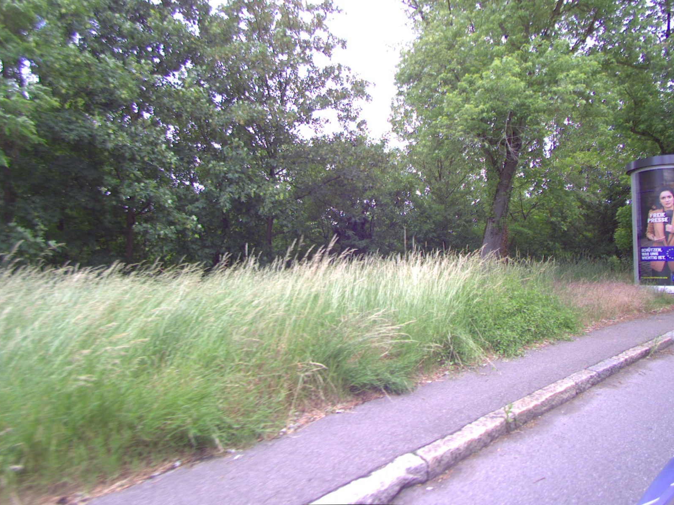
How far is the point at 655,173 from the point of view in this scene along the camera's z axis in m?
12.0

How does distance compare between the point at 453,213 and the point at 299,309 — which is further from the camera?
the point at 453,213

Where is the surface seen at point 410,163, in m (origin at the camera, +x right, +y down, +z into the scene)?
(5.07, -5.93, 28.56)

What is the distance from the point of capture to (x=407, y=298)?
518cm

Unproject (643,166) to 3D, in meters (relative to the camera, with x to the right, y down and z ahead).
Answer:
(9.30, -2.51, 12.30)

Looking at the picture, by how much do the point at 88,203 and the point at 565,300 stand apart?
11838mm

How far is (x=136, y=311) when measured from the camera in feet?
15.5

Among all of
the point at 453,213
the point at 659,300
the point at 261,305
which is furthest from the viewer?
the point at 453,213

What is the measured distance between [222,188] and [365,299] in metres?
8.11

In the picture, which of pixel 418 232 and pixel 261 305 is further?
pixel 418 232

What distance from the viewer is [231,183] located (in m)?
12.7

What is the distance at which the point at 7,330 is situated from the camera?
4.16 m

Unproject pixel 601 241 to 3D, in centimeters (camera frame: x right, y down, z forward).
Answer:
(1431, -59, 2209)

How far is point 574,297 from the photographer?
8.43m

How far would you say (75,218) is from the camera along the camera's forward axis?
1578 centimetres

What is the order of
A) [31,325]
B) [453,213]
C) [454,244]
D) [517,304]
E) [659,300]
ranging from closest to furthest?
1. [31,325]
2. [517,304]
3. [659,300]
4. [453,213]
5. [454,244]

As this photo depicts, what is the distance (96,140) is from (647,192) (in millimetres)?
15227

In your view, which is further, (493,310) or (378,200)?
(378,200)

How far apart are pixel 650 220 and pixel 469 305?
9.56 metres

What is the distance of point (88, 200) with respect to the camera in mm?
11591

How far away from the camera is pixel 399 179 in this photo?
23.4 meters

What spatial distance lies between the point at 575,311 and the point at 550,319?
3.16ft

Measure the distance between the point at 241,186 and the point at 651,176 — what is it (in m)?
12.3
